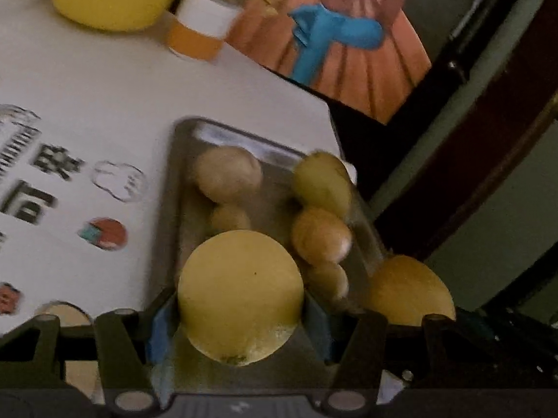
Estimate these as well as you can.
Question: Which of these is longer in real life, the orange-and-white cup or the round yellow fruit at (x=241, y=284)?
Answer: the orange-and-white cup

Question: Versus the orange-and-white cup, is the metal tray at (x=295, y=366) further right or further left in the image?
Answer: right

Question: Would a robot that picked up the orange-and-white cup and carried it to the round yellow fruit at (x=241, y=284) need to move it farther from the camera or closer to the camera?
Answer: closer

